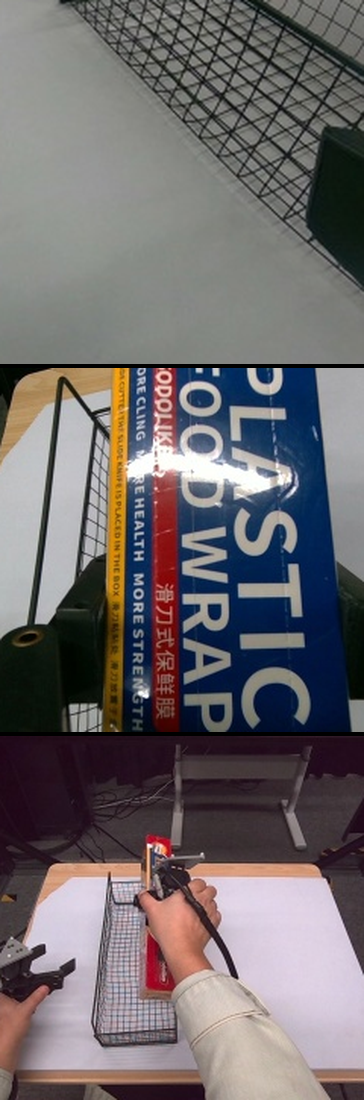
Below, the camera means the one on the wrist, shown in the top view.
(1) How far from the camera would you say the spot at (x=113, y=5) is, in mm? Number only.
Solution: 294
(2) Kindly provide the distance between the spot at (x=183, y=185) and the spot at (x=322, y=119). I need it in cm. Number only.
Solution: 9.7
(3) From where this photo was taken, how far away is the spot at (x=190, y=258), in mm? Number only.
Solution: 178
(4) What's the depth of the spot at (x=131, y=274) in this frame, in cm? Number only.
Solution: 16.7
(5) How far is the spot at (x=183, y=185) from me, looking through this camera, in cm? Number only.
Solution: 20.3
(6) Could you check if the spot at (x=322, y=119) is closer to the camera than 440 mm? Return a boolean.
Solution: True
